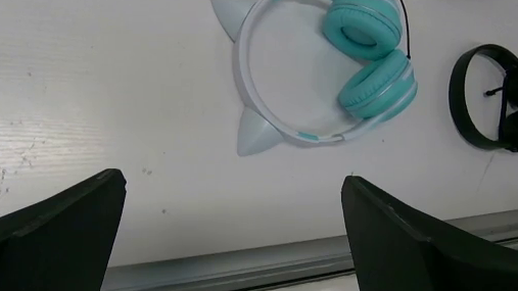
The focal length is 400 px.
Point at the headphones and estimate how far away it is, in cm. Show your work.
Pixel: (362, 25)
Edge pixels: (235, 76), (396, 48)
Apparent span = √((396 − 235)² + (76 − 48)²) = 163 px
True span ≈ 18.0 cm
Distance = focal length × true span / apparent span = 400 × 18.0 / 163 = 44.2 cm
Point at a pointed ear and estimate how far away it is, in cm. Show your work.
Pixel: (232, 8)
Edge pixels: (212, 3), (243, 20)
Apparent span = √((243 − 212)² + (20 − 3)²) = 35 px
True span ≈ 3.8 cm
Distance = focal length × true span / apparent span = 400 × 3.8 / 35 = 43.4 cm
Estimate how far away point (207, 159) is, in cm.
40.1
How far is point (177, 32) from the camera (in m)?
0.404
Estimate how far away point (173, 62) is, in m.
0.399
